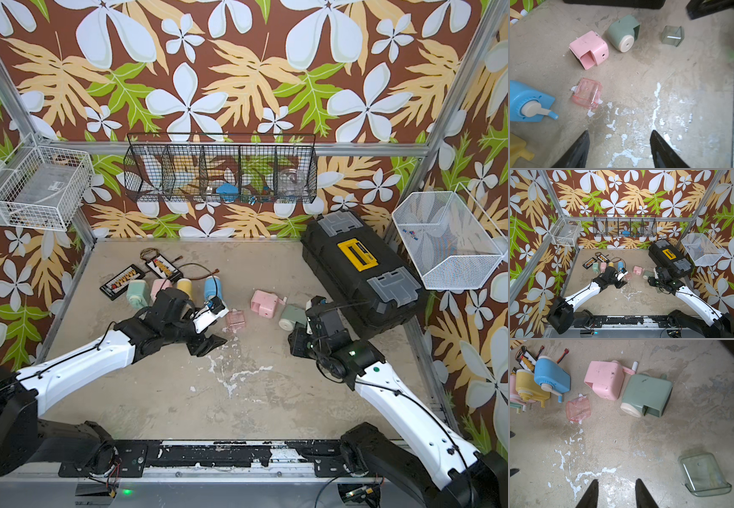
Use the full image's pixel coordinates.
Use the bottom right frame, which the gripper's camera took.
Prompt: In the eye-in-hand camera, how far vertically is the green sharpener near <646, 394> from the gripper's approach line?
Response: Roughly 5.9 centimeters up.

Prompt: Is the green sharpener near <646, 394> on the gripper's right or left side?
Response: Right, as far as I can tell.

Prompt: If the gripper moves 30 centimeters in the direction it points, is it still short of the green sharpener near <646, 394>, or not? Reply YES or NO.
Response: NO.

